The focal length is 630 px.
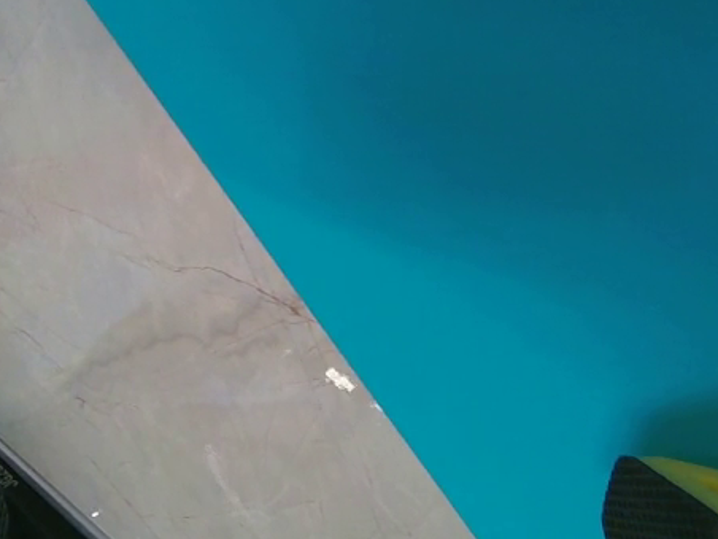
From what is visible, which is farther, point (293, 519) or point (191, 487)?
point (191, 487)

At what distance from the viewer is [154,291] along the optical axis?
15.7cm

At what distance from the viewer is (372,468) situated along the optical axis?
0.445 ft

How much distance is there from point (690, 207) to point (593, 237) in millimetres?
12

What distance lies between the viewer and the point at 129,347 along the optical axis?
6.89 inches

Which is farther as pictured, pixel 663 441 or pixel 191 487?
pixel 191 487

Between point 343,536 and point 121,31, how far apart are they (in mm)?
126

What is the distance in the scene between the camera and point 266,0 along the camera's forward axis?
0.341ft

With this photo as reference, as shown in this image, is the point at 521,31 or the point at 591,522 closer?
the point at 521,31

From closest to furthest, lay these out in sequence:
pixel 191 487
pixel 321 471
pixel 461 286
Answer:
pixel 461 286 → pixel 321 471 → pixel 191 487

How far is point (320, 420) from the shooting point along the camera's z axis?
0.140 metres

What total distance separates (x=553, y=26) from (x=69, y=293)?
0.158m

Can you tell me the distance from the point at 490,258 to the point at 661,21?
0.040m

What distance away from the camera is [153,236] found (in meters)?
0.148

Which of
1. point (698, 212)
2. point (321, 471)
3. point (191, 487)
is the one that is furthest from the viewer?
point (191, 487)

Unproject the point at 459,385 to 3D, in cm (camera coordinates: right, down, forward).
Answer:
(1.8, 2.1, 11.4)

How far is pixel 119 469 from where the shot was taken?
21.2 cm

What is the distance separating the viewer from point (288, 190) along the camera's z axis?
0.387 feet

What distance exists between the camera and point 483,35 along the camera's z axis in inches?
3.44

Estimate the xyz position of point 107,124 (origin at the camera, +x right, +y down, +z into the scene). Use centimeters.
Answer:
(-6.0, -3.4, 14.1)

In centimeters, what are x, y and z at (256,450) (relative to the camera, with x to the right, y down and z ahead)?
(-2.6, 4.6, 15.9)

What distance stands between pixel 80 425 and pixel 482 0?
19.9 cm

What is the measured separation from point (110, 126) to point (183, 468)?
0.103 meters
